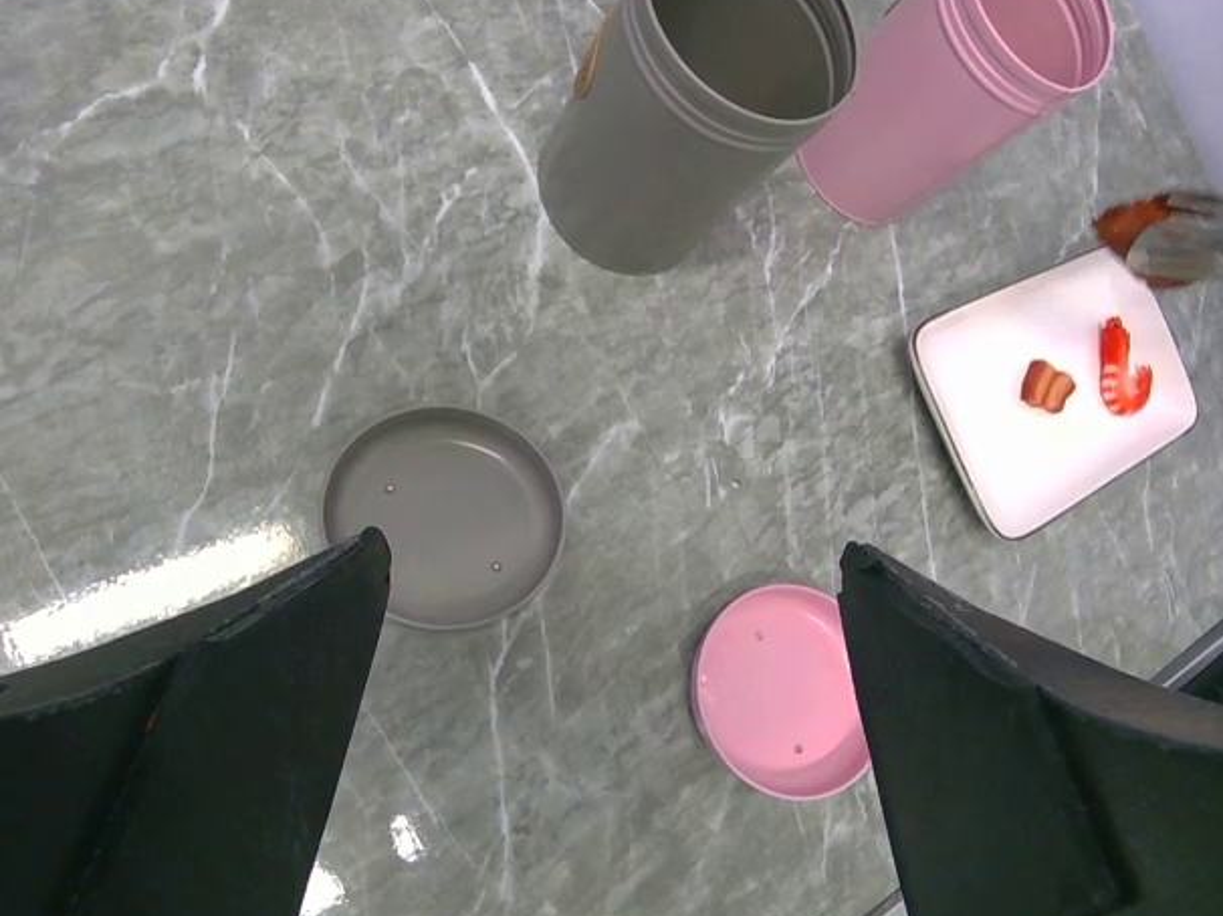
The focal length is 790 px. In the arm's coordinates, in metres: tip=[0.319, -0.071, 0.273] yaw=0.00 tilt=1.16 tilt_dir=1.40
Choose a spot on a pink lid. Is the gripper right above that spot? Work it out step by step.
Pink lid: at (788, 660)
Where the gripper would land: (432, 616)
Gap right in the picture ~ 0.197 m
Gap up in the picture ~ -0.018 m
Picture right, in the arm's axes = (cos(yaw), sin(yaw)) = (cos(0.00), sin(0.00)) = (1.000, 0.000)
Picture up, in the arm's axes = (-sin(yaw), cos(yaw)) = (0.000, 1.000)
Move = gap right * picture right + gap up * picture up = 0.197 * (1.000, 0.000) + (-0.018) * (0.000, 1.000) = (0.197, -0.018) m
New position = tip + move = (0.319, -0.071) + (0.197, -0.018) = (0.516, -0.089) m
Length of the move = sqrt(0.197**2 + (-0.018)**2) = 0.198 m
Lined up (within 0.02 m)? 0.198 >= 0.02, so no
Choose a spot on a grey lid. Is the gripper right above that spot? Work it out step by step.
Grey lid: at (447, 515)
Where the gripper would land: (432, 616)
Gap right in the picture ~ 0.003 m
Gap up in the picture ~ 0.049 m
Picture right, in the arm's axes = (cos(yaw), sin(yaw)) = (cos(0.00), sin(0.00)) = (1.000, 0.000)
Picture up, in the arm's axes = (-sin(yaw), cos(yaw)) = (0.000, 1.000)
Move = gap right * picture right + gap up * picture up = 0.003 * (1.000, 0.000) + 0.049 * (0.000, 1.000) = (0.003, 0.049) m
New position = tip + move = (0.319, -0.071) + (0.003, 0.049) = (0.322, -0.022) m
Length of the move = sqrt(0.003**2 + 0.049**2) = 0.049 m
Lined up (within 0.02 m)? 0.049 >= 0.02, so no
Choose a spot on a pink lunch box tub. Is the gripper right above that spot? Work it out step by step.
Pink lunch box tub: at (959, 85)
Where the gripper would land: (432, 616)
Gap right in the picture ~ 0.235 m
Gap up in the picture ~ 0.281 m
Picture right, in the arm's axes = (cos(yaw), sin(yaw)) = (cos(0.00), sin(0.00)) = (1.000, 0.000)
Picture up, in the arm's axes = (-sin(yaw), cos(yaw)) = (0.000, 1.000)
Move = gap right * picture right + gap up * picture up = 0.235 * (1.000, 0.000) + 0.281 * (0.000, 1.000) = (0.235, 0.281) m
New position = tip + move = (0.319, -0.071) + (0.235, 0.281) = (0.554, 0.210) m
Length of the move = sqrt(0.235**2 + 0.281**2) = 0.366 m
Lined up (within 0.02 m)? 0.366 >= 0.02, so no
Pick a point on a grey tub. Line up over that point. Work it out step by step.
Grey tub: at (697, 116)
Where the gripper would land: (432, 616)
Gap right in the picture ~ 0.072 m
Gap up in the picture ~ 0.199 m
Picture right, in the arm's axes = (cos(yaw), sin(yaw)) = (cos(0.00), sin(0.00)) = (1.000, 0.000)
Picture up, in the arm's axes = (-sin(yaw), cos(yaw)) = (0.000, 1.000)
Move = gap right * picture right + gap up * picture up = 0.072 * (1.000, 0.000) + 0.199 * (0.000, 1.000) = (0.072, 0.199) m
New position = tip + move = (0.319, -0.071) + (0.072, 0.199) = (0.391, 0.128) m
Length of the move = sqrt(0.072**2 + 0.199**2) = 0.212 m
Lined up already (within 0.02 m)? 0.212 >= 0.02, so no
